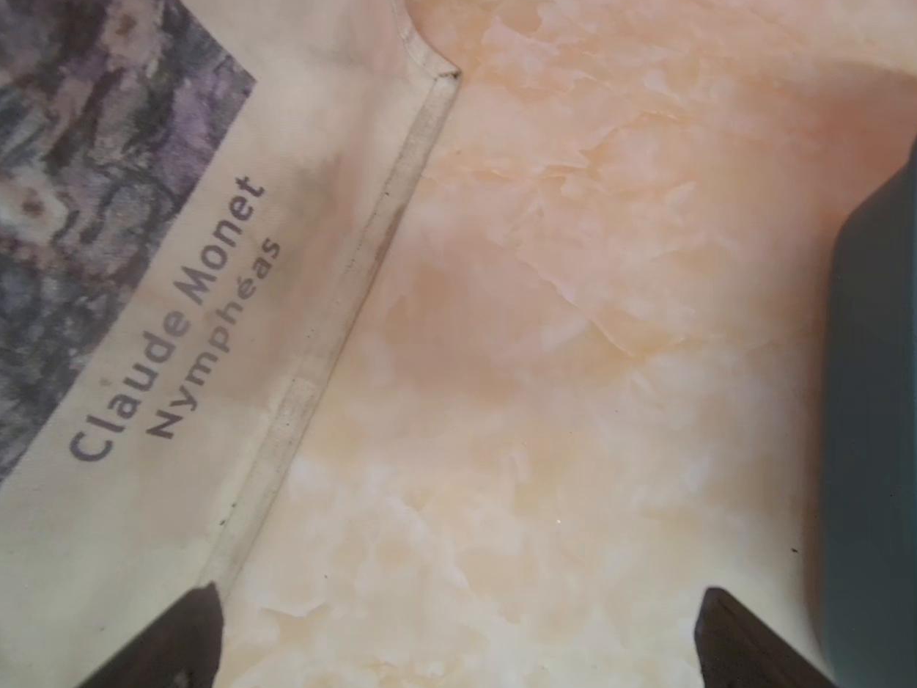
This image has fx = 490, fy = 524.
Query: Give the lateral move that would center the gripper on the box at x=883, y=356. Use cm.
Result: 15.1 cm to the right.
